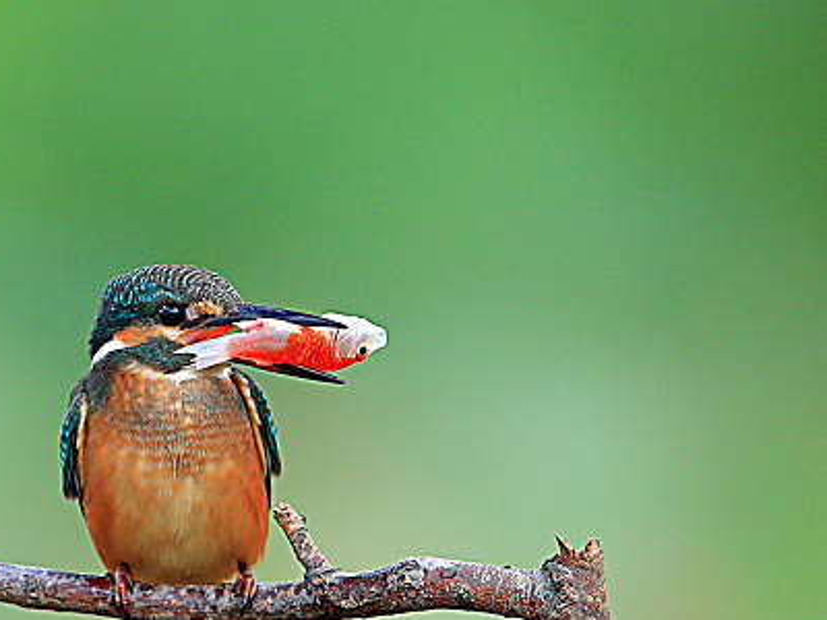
how long the fish in real life
Report lengths in cm. Answer in JSON.

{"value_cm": 5.7}

Any idea how wide the fish is (cm)? Answer in JSON.

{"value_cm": 1.2}

Find the depth of the fish. Report lengths in cm. Answer in JSON.

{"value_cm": 47.8}

